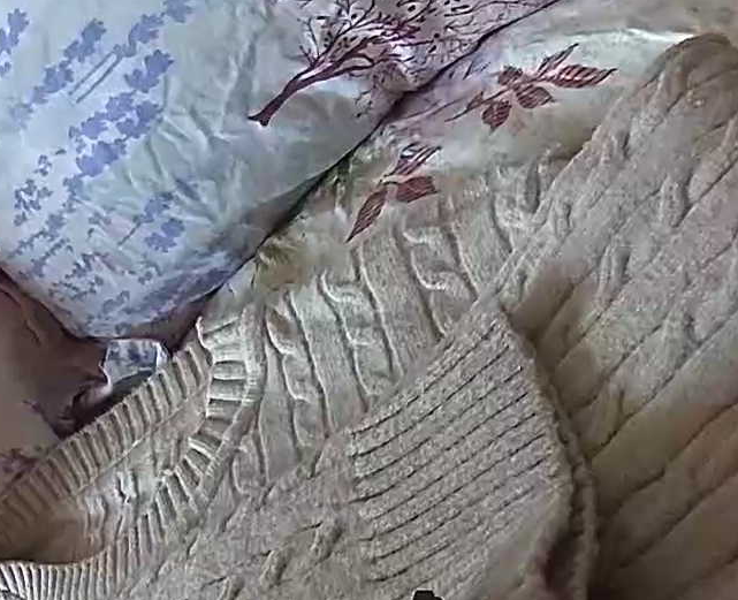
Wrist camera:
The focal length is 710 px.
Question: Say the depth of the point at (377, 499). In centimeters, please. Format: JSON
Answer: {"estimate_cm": 15.0}

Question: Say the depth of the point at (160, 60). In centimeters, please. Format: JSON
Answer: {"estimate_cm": 17.2}

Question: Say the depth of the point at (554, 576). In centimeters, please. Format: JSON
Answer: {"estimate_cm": 9.9}

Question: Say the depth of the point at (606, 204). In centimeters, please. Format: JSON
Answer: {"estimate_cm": 13.2}

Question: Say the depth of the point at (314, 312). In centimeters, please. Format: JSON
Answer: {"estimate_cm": 19.6}

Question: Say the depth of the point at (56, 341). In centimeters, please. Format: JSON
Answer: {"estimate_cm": 25.7}

